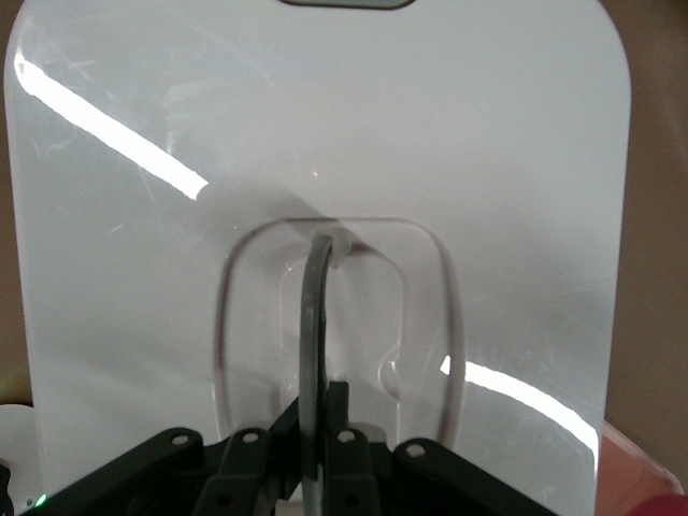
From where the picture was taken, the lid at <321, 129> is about 15 centimetres away.
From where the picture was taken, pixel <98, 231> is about 15 centimetres away.
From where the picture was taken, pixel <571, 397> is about 18 centimetres away.
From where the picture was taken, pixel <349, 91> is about 15 centimetres away.
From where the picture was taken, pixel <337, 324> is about 17 centimetres away.
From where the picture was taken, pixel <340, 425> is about 13 centimetres away.
